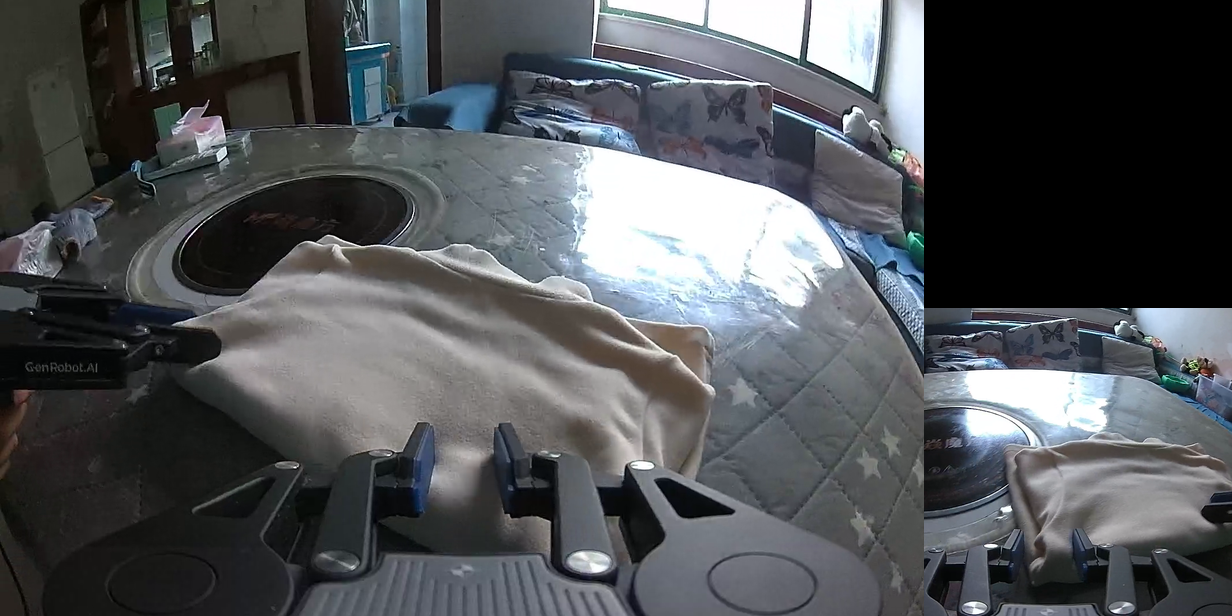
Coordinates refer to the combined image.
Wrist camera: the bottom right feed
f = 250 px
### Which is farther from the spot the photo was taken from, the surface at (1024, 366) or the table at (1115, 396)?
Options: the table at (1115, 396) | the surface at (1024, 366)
the surface at (1024, 366)

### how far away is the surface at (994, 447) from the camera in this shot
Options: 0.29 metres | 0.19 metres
0.29 metres

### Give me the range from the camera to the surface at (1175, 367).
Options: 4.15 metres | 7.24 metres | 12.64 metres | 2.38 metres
2.38 metres

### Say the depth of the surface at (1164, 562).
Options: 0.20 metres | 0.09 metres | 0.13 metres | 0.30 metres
0.09 metres

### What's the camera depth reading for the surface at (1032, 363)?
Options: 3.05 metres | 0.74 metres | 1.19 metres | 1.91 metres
1.91 metres

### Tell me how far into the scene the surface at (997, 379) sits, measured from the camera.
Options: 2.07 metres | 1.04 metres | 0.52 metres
0.52 metres

